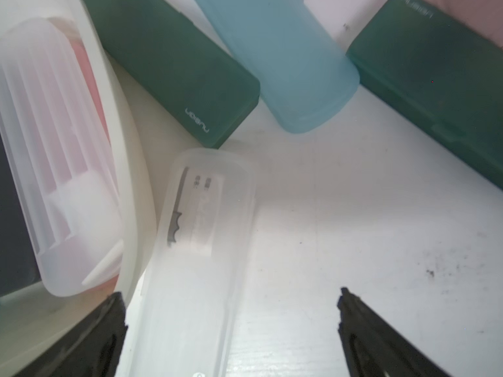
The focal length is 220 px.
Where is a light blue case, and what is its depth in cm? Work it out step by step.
Pixel: (273, 35)
Opposite edges: (241, 63), (312, 15)
Span in the image = √((312 − 241)² + (63 − 15)²) = 86 px
True span ≈ 7.4 cm
Depth = focal length × true span / span in the image = 220 × 7.4 / 86 = 18.9 cm
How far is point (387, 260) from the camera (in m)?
0.17
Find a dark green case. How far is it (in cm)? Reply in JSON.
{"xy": [462, 88], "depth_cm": 16.6}
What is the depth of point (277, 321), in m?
0.18
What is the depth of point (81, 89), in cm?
17.5
